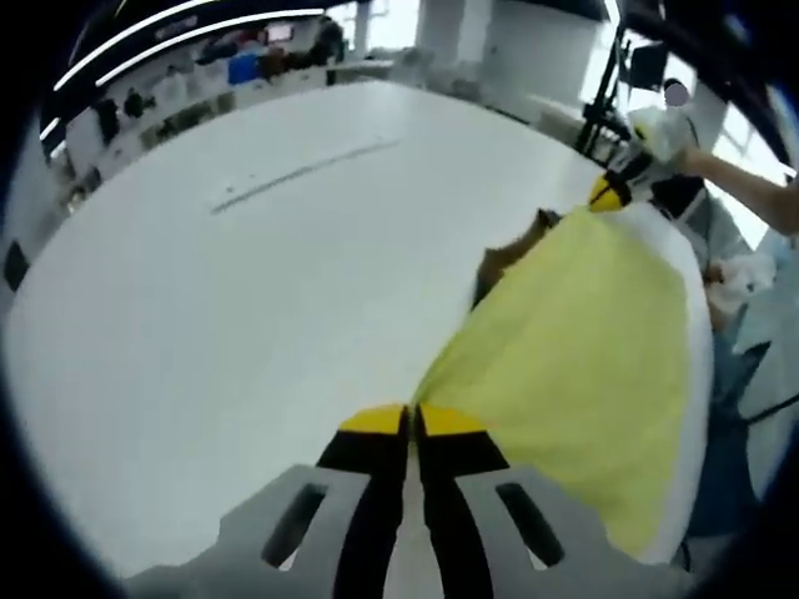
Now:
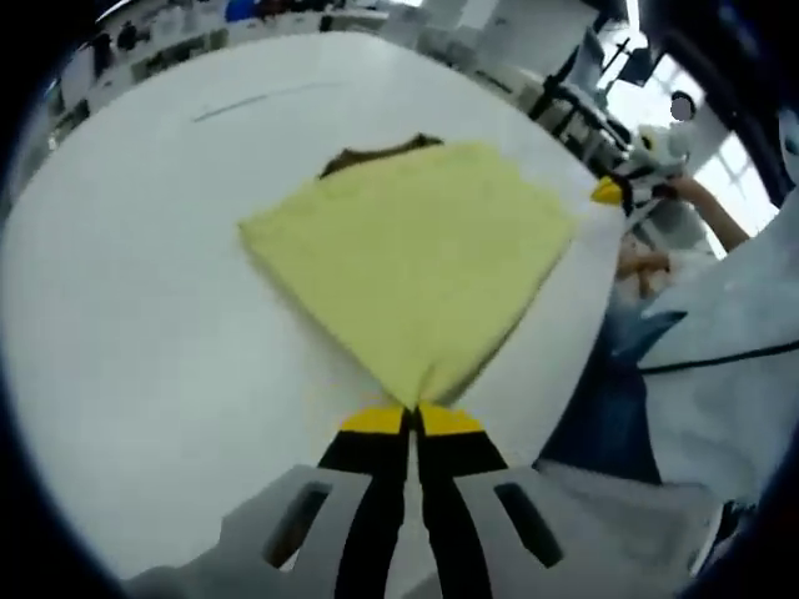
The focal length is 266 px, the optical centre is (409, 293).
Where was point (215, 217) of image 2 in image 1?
[321, 422]
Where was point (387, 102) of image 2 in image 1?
[475, 170]
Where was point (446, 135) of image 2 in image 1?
[556, 211]
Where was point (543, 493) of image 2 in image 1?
on the gripper
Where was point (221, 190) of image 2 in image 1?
[309, 360]
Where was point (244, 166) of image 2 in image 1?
[333, 306]
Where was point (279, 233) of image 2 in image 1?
hidden
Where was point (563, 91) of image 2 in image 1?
[612, 123]
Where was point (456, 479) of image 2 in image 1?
on the gripper
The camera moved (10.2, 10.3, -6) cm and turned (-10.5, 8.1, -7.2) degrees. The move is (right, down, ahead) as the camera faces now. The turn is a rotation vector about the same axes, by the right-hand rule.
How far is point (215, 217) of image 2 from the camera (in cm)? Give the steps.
Match in image 1: (321, 422)
Lens distortion: too large to triangulate
Depth ~ 18.0 cm
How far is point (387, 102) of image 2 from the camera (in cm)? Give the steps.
Match in image 1: (475, 170)
Lens distortion: too large to triangulate
Depth ~ 35.2 cm
